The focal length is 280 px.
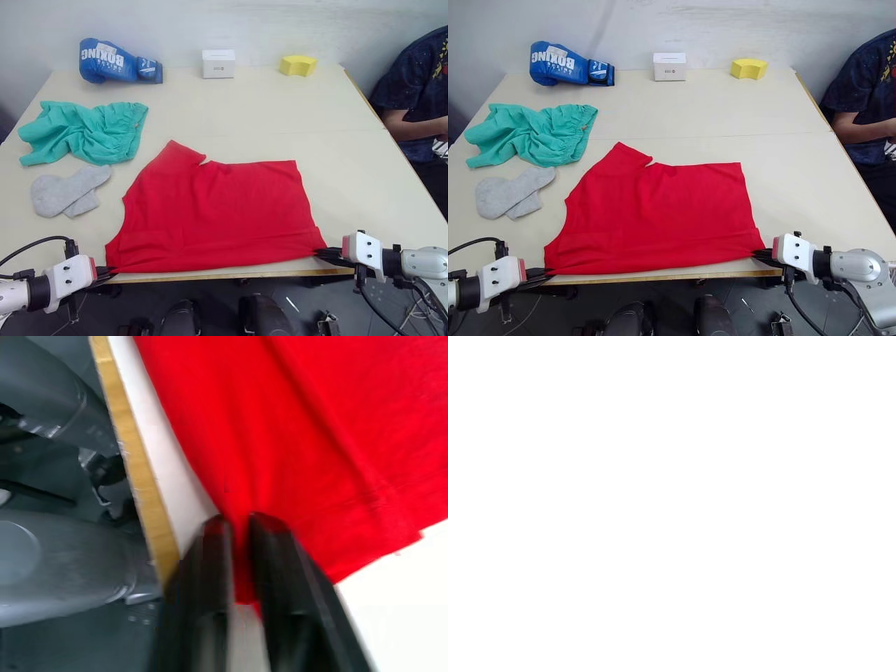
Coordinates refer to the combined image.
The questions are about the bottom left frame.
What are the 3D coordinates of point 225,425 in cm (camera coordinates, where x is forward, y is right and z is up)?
(11.4, 0.1, 3.2)

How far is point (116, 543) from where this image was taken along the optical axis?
30.5cm

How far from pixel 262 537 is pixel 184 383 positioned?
82 mm

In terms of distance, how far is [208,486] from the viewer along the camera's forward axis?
0.104 m

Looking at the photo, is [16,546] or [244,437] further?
[16,546]

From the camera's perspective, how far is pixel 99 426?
420 millimetres

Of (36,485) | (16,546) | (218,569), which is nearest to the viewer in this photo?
(218,569)

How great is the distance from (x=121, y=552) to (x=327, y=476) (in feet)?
0.856

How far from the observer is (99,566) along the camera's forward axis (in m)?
0.268

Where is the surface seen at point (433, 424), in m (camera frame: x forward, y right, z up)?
(0.112, 0.087, 0.032)

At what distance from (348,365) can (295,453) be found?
0.055 metres

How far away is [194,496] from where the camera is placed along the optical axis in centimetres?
10.4

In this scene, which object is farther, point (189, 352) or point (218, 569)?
point (189, 352)

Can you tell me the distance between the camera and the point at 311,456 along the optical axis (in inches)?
4.33

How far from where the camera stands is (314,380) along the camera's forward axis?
12.3 centimetres

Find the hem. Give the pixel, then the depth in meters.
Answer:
[241, 566], 0.090 meters

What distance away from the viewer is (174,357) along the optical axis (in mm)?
125

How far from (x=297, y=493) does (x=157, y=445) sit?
59mm
